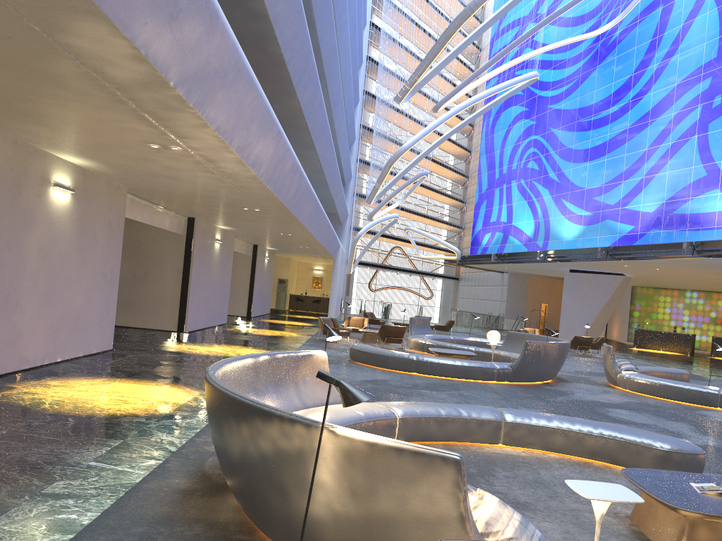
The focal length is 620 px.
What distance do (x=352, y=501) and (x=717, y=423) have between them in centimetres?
1007

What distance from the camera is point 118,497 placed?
4.74m

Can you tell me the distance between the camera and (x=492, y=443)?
7.48 m

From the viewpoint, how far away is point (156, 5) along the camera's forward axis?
189 inches

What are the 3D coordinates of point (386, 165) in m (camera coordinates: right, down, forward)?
(1.11, -5.42, 26.86)

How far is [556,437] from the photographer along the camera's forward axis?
733 cm

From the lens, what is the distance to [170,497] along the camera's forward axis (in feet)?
15.8

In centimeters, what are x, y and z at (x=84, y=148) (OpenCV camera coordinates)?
(-412, -213, 932)

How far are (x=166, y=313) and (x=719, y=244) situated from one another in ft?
62.1

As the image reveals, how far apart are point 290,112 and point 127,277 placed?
6856 millimetres

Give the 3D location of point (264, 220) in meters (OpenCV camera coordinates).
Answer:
(-2.75, -2.02, 17.74)

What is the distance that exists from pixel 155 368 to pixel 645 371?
480 inches

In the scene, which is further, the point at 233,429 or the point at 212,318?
the point at 212,318

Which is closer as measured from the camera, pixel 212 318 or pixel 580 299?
pixel 212 318

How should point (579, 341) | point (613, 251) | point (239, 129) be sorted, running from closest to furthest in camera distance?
1. point (239, 129)
2. point (579, 341)
3. point (613, 251)

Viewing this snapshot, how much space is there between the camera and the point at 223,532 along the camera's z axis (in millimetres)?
4241

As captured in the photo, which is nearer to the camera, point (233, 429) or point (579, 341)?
point (233, 429)

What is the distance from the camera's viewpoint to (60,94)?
252 inches

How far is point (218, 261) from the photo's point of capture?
2176 cm

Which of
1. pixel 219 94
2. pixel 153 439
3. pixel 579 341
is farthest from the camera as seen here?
pixel 579 341

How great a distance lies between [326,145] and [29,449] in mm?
16399

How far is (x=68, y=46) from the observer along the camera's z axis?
196 inches

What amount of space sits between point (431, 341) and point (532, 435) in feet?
38.0
